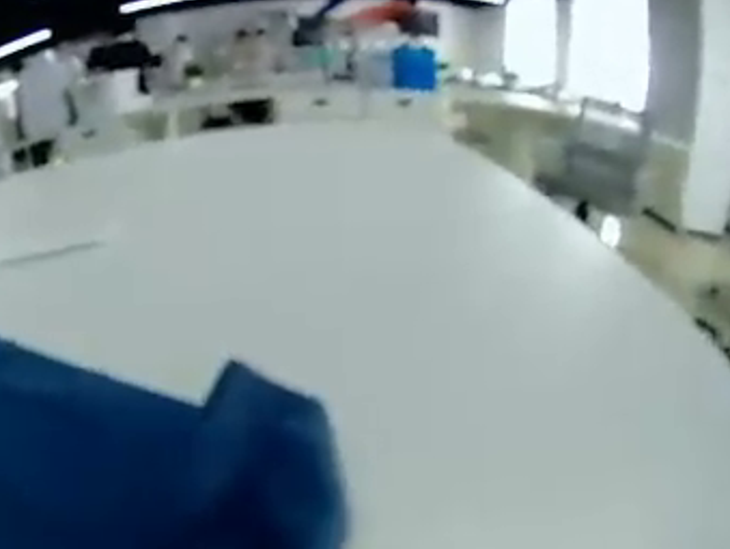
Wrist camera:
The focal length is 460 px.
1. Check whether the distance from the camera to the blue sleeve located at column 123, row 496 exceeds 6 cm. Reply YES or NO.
YES
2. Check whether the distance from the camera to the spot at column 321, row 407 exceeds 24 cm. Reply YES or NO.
NO
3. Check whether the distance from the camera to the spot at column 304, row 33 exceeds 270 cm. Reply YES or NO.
YES
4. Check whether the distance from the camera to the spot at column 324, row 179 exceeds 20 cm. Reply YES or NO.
YES
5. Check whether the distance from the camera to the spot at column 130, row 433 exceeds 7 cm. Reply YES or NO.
YES
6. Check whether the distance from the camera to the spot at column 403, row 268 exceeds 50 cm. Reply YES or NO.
NO
